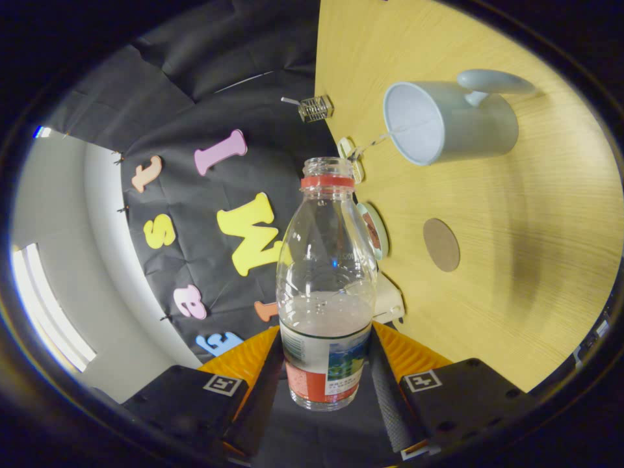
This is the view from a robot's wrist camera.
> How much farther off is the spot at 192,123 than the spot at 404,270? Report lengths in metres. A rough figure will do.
0.33 meters
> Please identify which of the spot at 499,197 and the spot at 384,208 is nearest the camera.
The spot at 499,197
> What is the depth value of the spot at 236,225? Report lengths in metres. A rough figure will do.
0.94 meters
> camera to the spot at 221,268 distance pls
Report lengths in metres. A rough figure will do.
0.99 meters
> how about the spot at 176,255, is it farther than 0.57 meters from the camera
Yes
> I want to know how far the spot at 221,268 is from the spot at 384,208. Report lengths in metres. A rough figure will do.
0.83 meters
